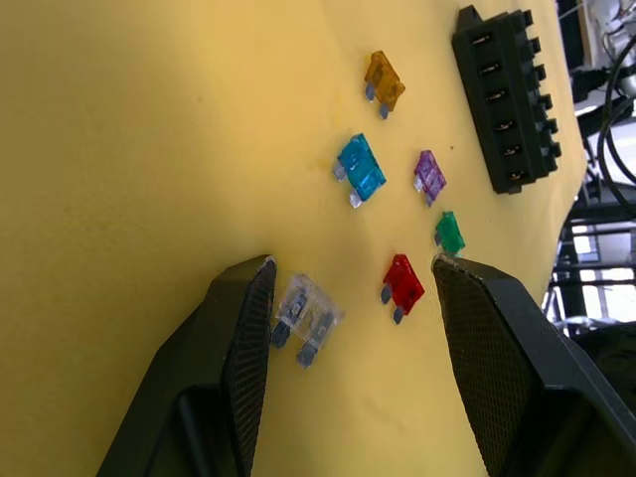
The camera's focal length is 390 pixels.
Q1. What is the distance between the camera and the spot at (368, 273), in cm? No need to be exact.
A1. 13 centimeters

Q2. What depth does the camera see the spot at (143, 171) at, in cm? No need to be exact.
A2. 8 centimeters

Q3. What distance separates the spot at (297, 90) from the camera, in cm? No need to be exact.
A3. 11 centimeters

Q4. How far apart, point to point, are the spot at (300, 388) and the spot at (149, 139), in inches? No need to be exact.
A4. 3 inches

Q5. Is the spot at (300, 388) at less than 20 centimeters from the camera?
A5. yep

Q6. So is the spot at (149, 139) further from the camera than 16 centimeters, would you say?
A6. nope

